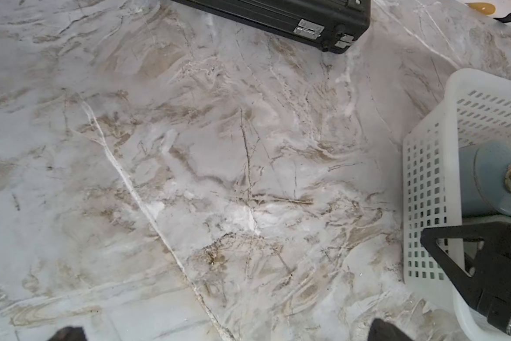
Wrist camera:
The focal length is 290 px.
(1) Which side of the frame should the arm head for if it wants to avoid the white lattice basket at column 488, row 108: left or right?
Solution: Left
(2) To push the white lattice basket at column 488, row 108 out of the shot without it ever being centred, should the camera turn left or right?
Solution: Left
